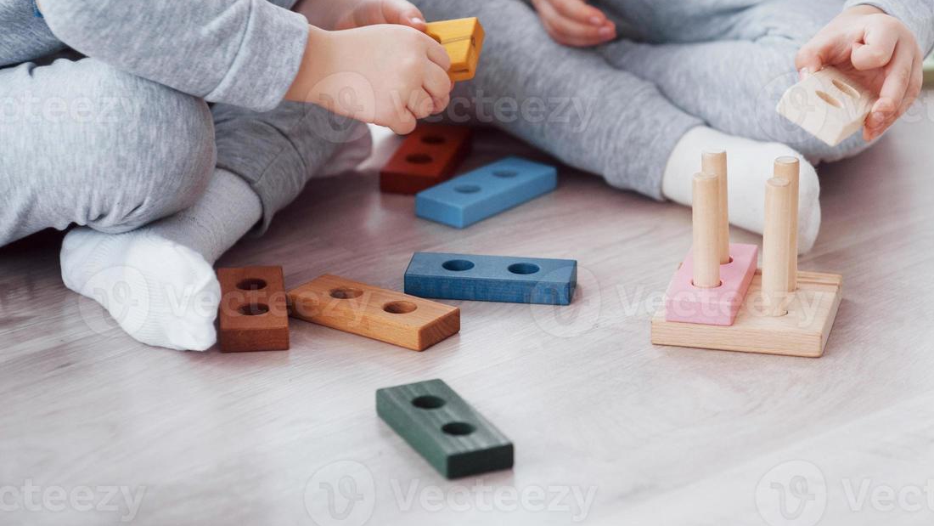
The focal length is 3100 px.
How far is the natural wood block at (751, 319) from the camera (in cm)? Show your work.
Endpoints: (656, 311), (833, 323)
True size ≈ 9.4 cm
Apparent size = sqrt((833 - 656)^2 + (323 - 311)^2) = 177 px
Distance = focal length * true size / apparent size = 3100 * 9.4 / 177 = 164.6 cm
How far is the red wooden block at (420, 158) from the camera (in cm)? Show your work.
Endpoints: (381, 191), (470, 129)
True size ≈ 6.6 cm
Apparent size = sqrt((470 - 381)^2 + (191 - 129)^2) = 108 px
Distance = focal length * true size / apparent size = 3100 * 6.6 / 108 = 189.4 cm
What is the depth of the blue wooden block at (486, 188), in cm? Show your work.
Endpoints: (421, 218), (550, 165)
True size ≈ 8.2 cm
Apparent size = sqrt((550 - 421)^2 + (218 - 165)^2) = 139 px
Distance = focal length * true size / apparent size = 3100 * 8.2 / 139 = 182.9 cm
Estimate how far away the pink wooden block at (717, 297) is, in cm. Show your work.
Endpoints: (669, 285), (750, 285)
True size ≈ 4.3 cm
Apparent size = 750 - 669 = 81 px
Distance = focal length * true size / apparent size = 3100 * 4.3 / 81 = 164.6 cm
